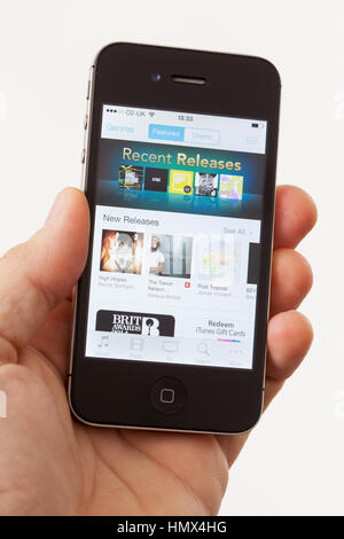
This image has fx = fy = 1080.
What's the camera's distance to the smartphone screen? Use mm.

322 mm

Which is physically bigger? the smartphone screen or the black smartphone

The black smartphone

Any idea how wide the black smartphone is? Use mm.

53 mm

Width of the smartphone screen please. Use mm.

50 mm

Range to the black smartphone? Use mm.

322 mm

